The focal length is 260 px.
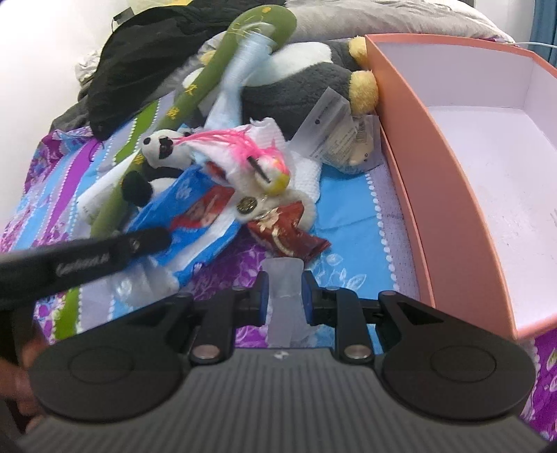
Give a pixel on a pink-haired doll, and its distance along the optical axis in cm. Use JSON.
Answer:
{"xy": [265, 171], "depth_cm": 22.0}

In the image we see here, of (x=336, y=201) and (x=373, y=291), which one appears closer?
(x=373, y=291)

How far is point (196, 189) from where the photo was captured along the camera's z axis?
220mm

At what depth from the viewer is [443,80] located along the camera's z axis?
28.0 centimetres

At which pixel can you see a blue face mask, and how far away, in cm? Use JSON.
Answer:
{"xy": [233, 101], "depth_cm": 26.0}

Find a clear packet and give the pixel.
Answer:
(334, 129)

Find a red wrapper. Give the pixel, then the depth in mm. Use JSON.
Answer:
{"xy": [289, 233], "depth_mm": 212}

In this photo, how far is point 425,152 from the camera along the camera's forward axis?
0.505ft

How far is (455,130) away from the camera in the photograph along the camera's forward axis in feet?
0.92

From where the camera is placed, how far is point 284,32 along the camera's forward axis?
0.27 metres

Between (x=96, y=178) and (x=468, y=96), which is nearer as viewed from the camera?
(x=468, y=96)

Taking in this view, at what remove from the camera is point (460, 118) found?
0.29 metres

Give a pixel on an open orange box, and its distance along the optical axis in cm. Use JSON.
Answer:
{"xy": [442, 195], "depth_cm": 13.4}

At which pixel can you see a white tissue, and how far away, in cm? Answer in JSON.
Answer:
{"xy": [303, 171], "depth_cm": 28.5}

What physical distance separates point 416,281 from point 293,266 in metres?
0.12

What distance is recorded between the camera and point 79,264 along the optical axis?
8.8cm

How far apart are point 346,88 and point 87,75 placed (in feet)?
6.22

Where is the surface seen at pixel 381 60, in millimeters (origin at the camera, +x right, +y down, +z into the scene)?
(100, -156, 212)

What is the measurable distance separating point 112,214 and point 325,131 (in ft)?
0.97

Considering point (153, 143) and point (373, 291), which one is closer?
point (373, 291)

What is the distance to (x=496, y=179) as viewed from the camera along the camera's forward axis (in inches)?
8.87

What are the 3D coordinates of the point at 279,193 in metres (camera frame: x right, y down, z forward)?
(-0.003, -0.020, 0.231)

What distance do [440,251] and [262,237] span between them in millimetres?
141
